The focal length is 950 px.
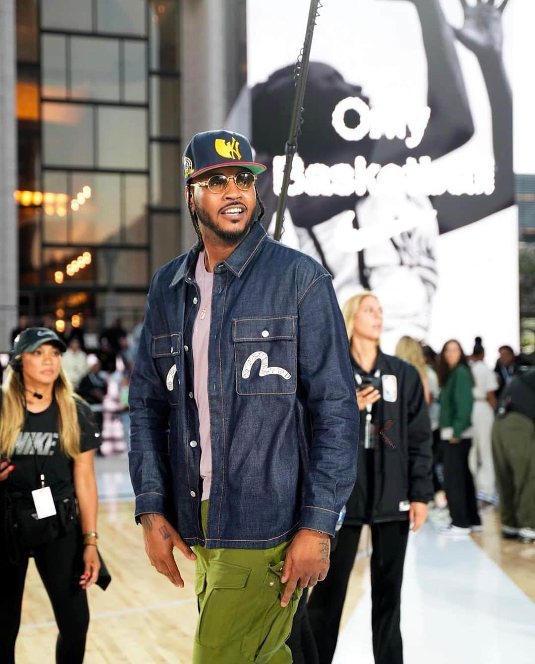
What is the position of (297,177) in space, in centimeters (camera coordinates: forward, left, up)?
(1503, -48, 245)

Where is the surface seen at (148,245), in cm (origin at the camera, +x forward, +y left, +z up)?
(2753, 345, 252)

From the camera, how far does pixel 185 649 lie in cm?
510

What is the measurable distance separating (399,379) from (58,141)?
23791mm

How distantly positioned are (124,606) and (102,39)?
23386mm

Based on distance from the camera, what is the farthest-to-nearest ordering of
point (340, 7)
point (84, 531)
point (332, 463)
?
1. point (340, 7)
2. point (84, 531)
3. point (332, 463)

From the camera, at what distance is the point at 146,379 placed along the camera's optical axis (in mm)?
2533

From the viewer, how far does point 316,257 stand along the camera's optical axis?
49.4 feet

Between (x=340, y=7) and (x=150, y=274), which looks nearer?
(x=340, y=7)

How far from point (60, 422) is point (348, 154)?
12090 millimetres

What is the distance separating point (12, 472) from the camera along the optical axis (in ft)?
12.3

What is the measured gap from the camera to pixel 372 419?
423cm

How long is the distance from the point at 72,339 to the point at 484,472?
7825mm

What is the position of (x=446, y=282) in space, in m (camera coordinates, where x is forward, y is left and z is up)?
(15.54, -2.94, 0.82)

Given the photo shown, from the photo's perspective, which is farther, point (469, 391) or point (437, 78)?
point (437, 78)

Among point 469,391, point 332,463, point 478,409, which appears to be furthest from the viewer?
point 478,409

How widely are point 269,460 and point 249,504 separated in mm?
114

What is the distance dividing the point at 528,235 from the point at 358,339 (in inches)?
1769

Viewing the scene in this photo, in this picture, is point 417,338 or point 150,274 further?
point 150,274

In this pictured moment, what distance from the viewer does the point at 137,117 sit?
27.3 meters

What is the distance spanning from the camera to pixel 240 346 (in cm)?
229

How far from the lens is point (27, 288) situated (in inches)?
1046

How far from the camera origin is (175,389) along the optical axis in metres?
2.43
